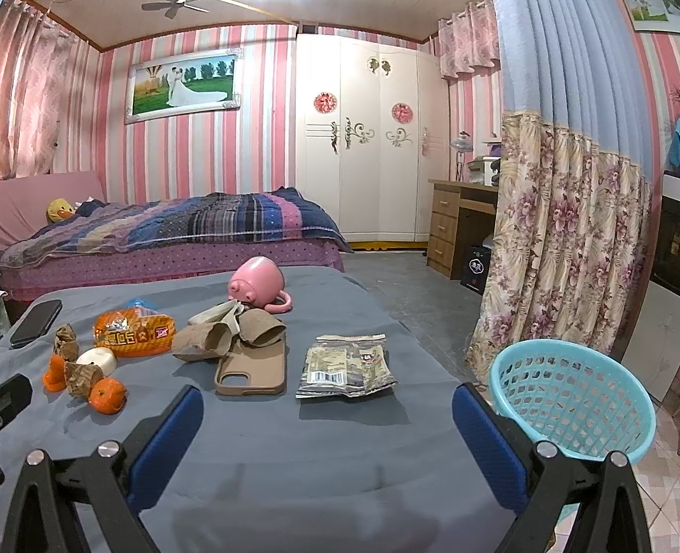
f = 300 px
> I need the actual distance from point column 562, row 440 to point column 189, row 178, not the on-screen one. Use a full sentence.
distance from point column 562, row 440 to point column 189, row 178 is roughly 11.3 ft
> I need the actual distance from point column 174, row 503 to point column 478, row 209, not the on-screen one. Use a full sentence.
distance from point column 174, row 503 to point column 478, row 209 is roughly 6.9 ft
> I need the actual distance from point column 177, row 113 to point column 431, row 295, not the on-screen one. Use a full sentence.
distance from point column 177, row 113 to point column 431, row 295 is roughly 10.0 ft
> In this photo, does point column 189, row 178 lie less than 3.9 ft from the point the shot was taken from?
no
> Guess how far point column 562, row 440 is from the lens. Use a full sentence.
Point column 562, row 440 is at a depth of 1.1 ft.
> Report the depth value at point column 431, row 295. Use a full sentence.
The distance from the camera to point column 431, row 295 is 6.2 ft.
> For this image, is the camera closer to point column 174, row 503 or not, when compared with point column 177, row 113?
yes
